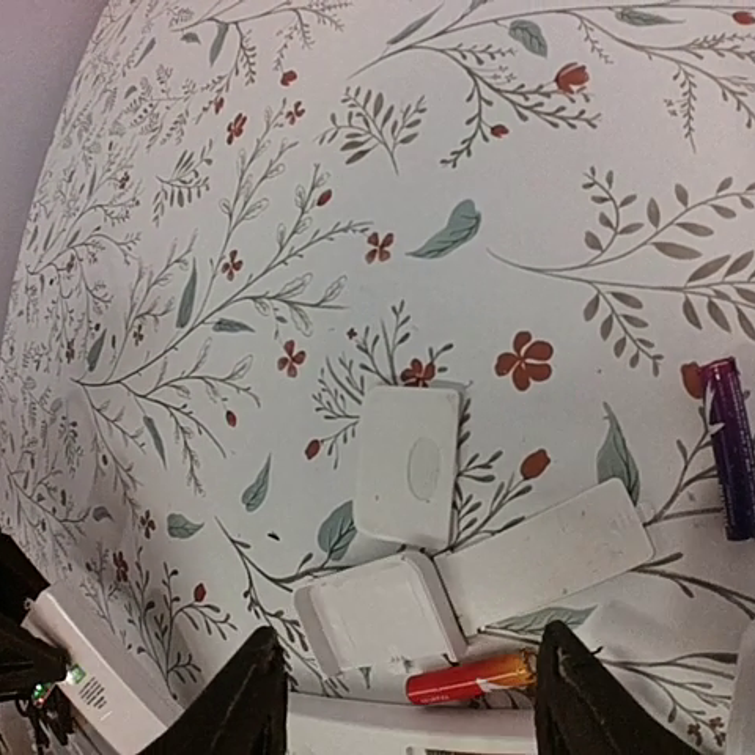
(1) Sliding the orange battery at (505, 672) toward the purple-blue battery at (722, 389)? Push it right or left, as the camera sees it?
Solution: Right
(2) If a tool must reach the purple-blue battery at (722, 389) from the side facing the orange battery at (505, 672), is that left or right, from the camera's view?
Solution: Left
